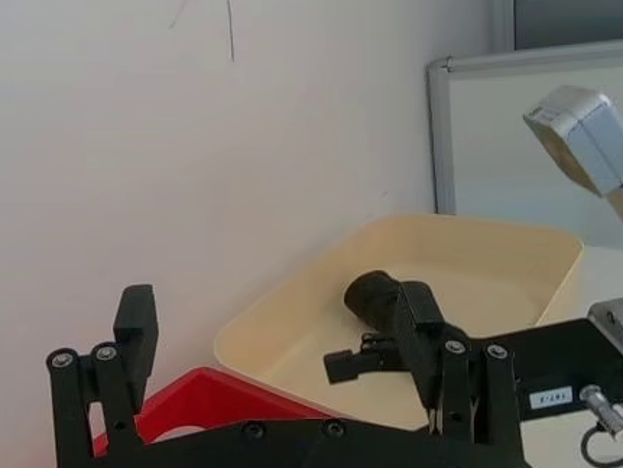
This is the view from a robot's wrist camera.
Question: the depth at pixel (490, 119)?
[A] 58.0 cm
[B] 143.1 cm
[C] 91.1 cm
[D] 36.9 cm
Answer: [C]

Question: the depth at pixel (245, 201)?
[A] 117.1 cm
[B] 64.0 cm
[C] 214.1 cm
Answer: [B]

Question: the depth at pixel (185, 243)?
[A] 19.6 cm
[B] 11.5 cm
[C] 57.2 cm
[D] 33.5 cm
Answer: [C]

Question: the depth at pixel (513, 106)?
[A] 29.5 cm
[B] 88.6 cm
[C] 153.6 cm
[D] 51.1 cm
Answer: [B]

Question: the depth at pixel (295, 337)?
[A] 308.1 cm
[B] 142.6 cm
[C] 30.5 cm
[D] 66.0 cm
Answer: [D]

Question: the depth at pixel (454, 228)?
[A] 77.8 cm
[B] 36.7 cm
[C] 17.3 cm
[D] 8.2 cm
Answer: [A]

